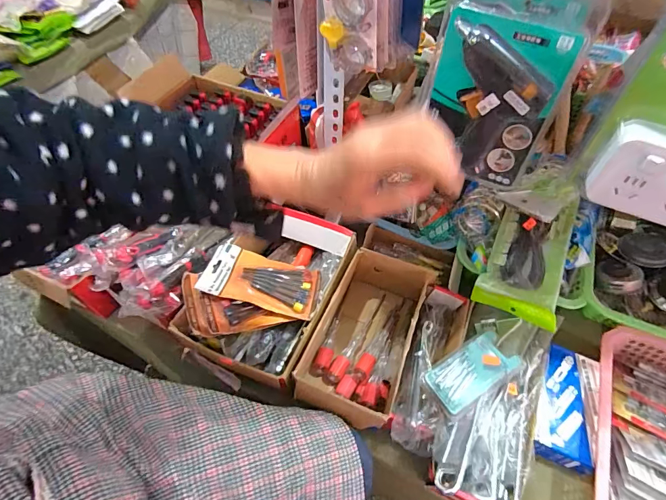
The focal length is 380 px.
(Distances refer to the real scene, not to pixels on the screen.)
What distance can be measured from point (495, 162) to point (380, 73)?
0.542ft

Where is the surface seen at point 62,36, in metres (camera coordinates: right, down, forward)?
(-0.776, -0.617, 1.117)

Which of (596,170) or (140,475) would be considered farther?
(140,475)

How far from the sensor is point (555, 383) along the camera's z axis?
21.23 inches

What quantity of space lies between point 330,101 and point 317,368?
39.9 centimetres

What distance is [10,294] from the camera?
1151 millimetres

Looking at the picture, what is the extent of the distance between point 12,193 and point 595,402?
685 mm

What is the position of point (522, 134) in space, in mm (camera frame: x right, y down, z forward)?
(193, -117, 369)

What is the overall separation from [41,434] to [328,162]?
361 mm

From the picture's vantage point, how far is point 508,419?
19.09 inches

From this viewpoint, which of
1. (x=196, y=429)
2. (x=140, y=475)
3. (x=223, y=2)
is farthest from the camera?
(x=223, y=2)

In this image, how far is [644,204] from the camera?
12.55 inches

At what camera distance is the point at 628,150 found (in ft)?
0.960

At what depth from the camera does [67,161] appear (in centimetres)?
28.7

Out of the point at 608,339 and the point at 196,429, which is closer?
the point at 196,429

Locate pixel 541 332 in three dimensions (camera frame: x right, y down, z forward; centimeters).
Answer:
(30.2, 11.8, 53.0)

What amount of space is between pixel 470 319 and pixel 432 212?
0.196m

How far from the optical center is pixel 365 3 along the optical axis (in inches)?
13.83

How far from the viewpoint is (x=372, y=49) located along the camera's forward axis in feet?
1.290

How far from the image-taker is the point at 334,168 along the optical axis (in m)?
0.297

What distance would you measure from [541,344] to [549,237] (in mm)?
166

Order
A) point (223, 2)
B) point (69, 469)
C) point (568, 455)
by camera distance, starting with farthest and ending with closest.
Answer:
point (223, 2) > point (568, 455) > point (69, 469)
